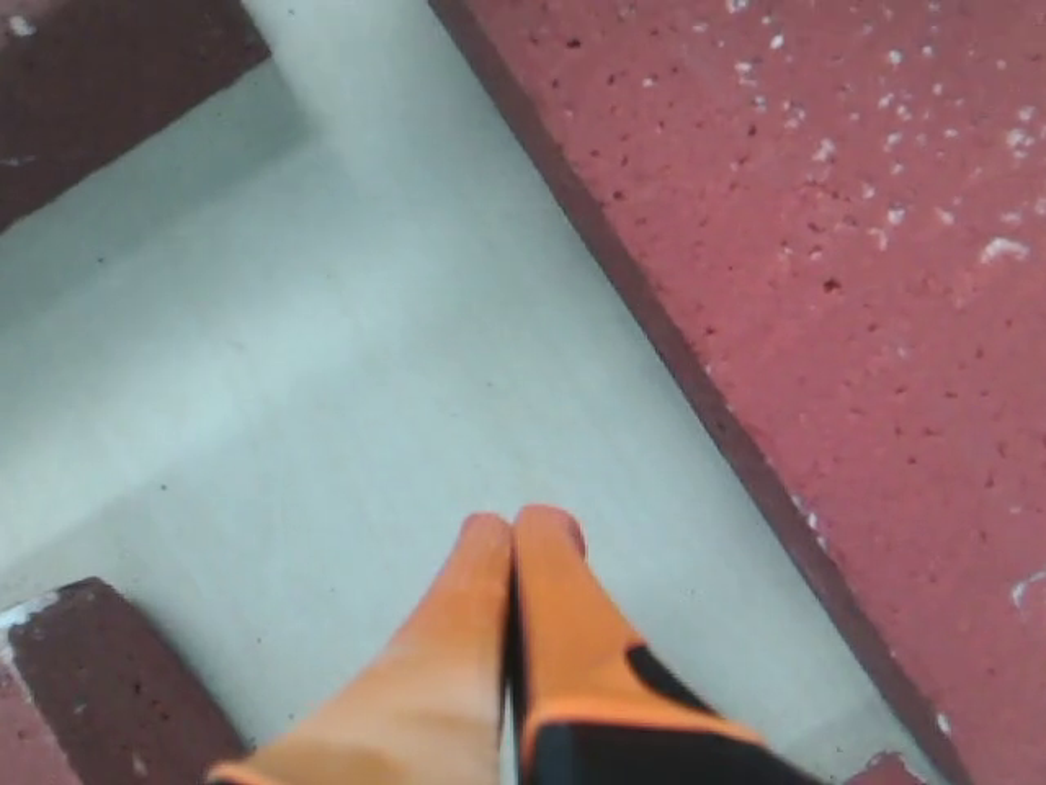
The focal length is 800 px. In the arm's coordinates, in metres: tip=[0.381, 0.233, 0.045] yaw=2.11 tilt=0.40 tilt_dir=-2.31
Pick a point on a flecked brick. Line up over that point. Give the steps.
Flecked brick: at (95, 72)
Where the gripper would land: (545, 508)
Offset right in the image ≈ -0.088 m
Offset up in the image ≈ 0.086 m
Image right, in the arm's axes = (cos(yaw), sin(yaw)) = (cos(2.11), sin(2.11)) = (-0.513, 0.858)
Image up, in the arm's axes = (-sin(yaw), cos(yaw)) = (-0.858, -0.513)
Move = offset right × image right + offset up × image up = -0.088 × (-0.513, 0.858) + 0.086 × (-0.858, -0.513) = (-0.029, -0.120) m
Goal = tip + move = (0.381, 0.233) + (-0.029, -0.120) = (0.352, 0.113) m
Length of the move = √((-0.029)² + (-0.120)²) = 0.123 m
Already lined up (within 0.02 m)? 0.123 ≥ 0.02, so no
